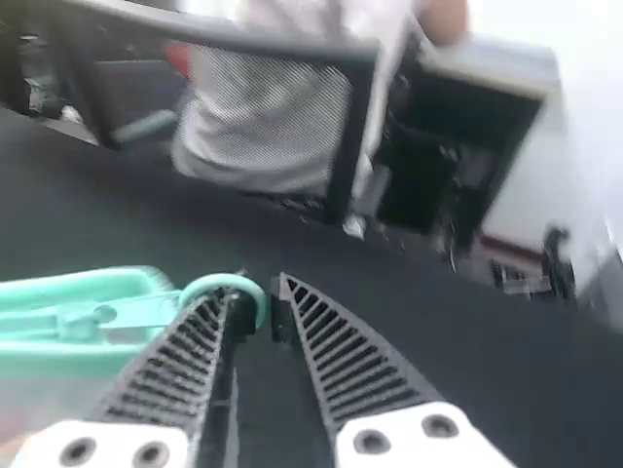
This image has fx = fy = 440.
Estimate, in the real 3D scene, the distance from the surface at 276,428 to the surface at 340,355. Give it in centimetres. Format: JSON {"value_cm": 22.2}
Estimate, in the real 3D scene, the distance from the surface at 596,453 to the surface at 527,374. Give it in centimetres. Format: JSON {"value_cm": 6.9}
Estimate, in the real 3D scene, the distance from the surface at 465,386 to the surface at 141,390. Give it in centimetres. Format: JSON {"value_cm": 31.1}
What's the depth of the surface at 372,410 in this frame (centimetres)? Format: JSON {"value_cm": 8.5}
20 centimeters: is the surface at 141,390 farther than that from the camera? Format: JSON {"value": false}
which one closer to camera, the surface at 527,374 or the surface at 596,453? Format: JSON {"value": "surface at 596,453"}
